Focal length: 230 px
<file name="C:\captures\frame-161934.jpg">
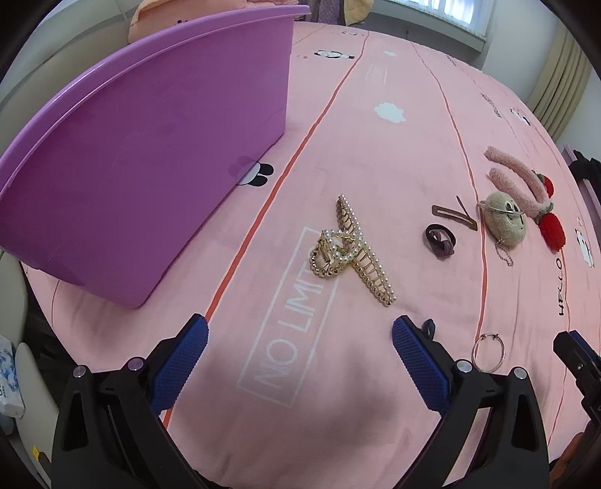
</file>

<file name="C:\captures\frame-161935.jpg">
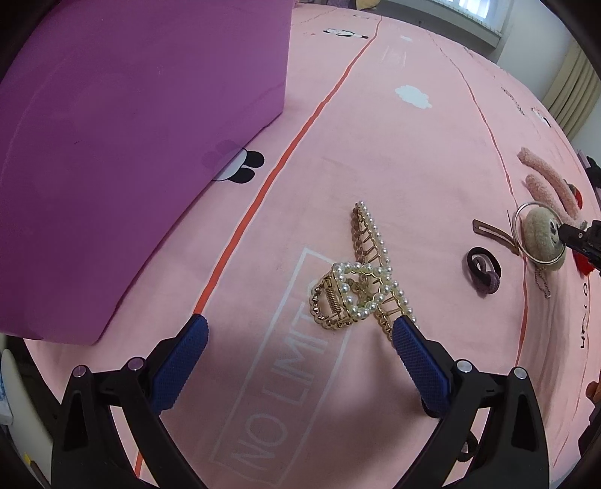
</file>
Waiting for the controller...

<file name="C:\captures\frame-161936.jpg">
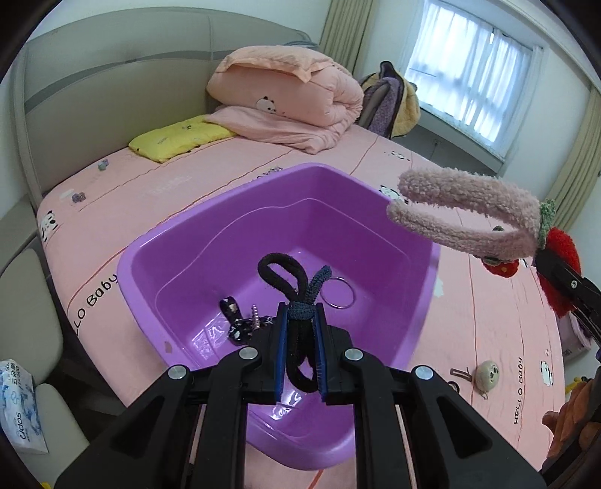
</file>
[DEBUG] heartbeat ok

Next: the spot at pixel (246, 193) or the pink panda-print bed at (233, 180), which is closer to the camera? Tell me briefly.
the spot at pixel (246, 193)

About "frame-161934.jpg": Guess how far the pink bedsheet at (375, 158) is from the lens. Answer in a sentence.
It's roughly 269mm from the lens.

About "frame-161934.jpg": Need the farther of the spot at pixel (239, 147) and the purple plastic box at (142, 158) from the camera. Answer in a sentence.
The spot at pixel (239, 147) is the more distant one.

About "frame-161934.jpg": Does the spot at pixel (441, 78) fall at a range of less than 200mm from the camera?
nope

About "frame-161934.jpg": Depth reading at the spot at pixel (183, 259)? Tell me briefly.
Somewhere near 202mm.

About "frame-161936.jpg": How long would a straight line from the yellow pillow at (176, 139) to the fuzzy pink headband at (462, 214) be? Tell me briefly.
1216mm or so.

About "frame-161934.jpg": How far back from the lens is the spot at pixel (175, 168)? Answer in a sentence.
I'd estimate 146mm.

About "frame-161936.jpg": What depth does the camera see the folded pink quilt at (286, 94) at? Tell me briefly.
About 746mm from the camera.

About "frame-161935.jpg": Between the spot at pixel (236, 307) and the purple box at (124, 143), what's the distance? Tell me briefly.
Looks like 111mm.

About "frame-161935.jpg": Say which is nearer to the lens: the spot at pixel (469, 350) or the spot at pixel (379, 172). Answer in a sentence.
The closer one is the spot at pixel (469, 350).

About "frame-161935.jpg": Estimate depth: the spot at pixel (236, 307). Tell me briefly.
About 132mm.

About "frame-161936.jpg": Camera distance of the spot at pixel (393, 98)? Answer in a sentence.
That's 1221mm.

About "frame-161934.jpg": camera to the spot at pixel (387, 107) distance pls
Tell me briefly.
Depth: 343mm.

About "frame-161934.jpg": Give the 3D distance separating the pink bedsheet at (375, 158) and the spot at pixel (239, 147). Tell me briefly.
About 170mm, straight-line.

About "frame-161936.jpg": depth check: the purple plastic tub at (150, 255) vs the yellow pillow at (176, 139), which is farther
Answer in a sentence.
The yellow pillow is farther.

